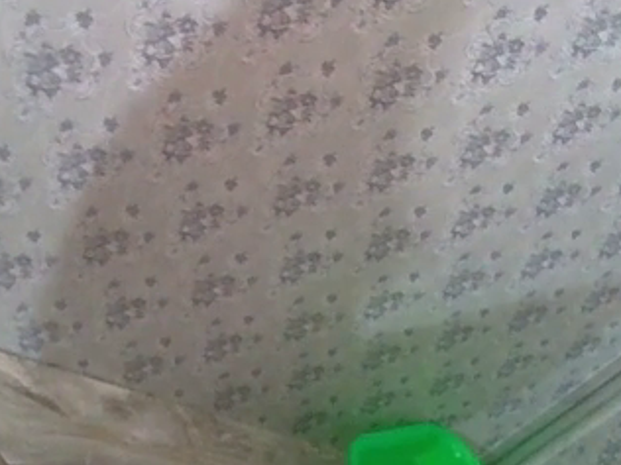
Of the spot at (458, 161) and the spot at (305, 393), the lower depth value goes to the spot at (458, 161).
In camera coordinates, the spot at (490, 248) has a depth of 793 mm.
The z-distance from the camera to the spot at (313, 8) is 583 mm.
